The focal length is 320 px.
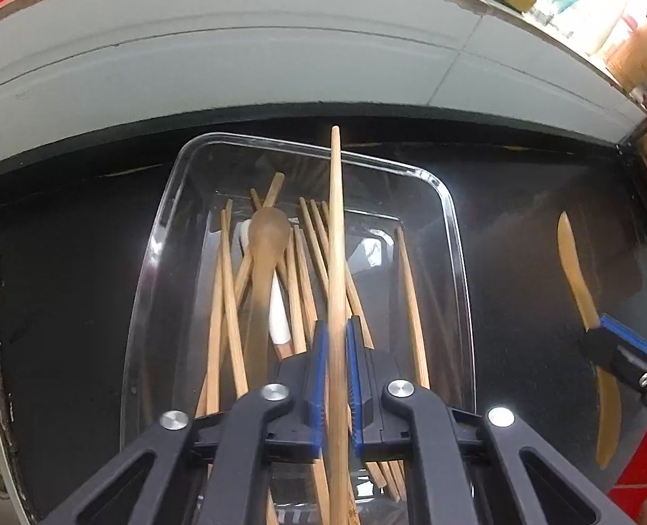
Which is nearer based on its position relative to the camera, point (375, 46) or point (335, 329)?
point (335, 329)

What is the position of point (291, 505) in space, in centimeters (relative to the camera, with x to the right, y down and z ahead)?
(-2.2, 15.9, 16.5)

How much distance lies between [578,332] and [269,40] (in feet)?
1.373

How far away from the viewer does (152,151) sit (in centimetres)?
22.3

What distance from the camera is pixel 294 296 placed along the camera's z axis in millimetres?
207

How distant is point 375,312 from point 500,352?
12.5cm

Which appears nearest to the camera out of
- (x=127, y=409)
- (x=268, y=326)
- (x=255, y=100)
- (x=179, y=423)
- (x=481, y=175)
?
(x=179, y=423)

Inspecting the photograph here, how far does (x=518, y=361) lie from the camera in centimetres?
24.5

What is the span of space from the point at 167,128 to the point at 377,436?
245 millimetres

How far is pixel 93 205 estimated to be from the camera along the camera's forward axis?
0.684 feet

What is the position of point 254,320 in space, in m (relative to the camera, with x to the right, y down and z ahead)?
(-0.043, 0.036, 0.194)

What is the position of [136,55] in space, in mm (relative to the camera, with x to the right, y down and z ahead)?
(-125, -134, 153)

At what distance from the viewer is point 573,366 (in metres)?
0.260

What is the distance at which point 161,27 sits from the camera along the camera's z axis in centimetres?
14.2

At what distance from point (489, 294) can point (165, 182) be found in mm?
295

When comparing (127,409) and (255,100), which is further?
(255,100)

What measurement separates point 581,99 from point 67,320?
2.115ft

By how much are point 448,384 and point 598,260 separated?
1.165ft

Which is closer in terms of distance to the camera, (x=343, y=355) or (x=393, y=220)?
(x=343, y=355)

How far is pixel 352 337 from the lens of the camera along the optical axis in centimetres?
10.4

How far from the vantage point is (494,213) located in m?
0.307

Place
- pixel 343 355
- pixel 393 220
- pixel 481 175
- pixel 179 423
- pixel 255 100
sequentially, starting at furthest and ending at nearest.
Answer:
pixel 481 175 > pixel 393 220 > pixel 255 100 > pixel 343 355 > pixel 179 423

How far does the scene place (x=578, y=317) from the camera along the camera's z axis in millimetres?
288
